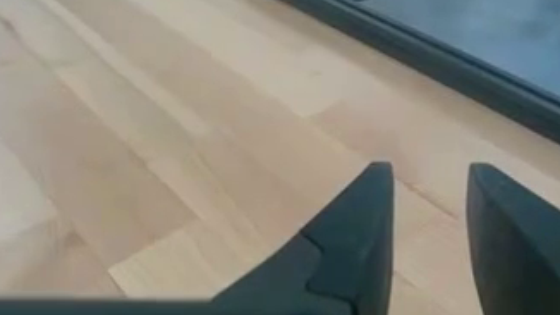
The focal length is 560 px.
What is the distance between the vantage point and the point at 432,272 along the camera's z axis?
0.25 m

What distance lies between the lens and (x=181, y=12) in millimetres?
473

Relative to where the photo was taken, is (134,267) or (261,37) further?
(261,37)

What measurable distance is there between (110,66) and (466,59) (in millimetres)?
249

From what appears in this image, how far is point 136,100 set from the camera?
0.37m

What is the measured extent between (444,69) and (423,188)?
4.66 inches

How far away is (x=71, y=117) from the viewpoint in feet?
1.18

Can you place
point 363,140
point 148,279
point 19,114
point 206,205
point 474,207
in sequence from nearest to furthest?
point 474,207
point 148,279
point 206,205
point 363,140
point 19,114

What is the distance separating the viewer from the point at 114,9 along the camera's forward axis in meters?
0.48

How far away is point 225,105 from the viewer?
1.200 ft

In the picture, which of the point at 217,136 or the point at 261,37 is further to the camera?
the point at 261,37

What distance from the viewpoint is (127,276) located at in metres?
0.26

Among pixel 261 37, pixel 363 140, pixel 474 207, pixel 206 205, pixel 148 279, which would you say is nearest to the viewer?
pixel 474 207

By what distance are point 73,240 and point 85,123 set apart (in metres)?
0.10

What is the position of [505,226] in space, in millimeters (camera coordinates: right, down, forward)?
(33, 10, 79)

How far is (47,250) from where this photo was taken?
10.97 inches

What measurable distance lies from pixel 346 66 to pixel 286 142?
9.8 centimetres

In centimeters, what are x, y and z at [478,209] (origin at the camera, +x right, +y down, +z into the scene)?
(3.4, 0.9, 9.2)

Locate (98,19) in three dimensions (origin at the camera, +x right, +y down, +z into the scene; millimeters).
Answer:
(-142, -111, 465)

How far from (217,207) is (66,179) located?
8.4cm

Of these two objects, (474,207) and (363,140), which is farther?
(363,140)

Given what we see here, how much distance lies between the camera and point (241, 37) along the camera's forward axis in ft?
1.44

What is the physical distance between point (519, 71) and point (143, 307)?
218.2cm
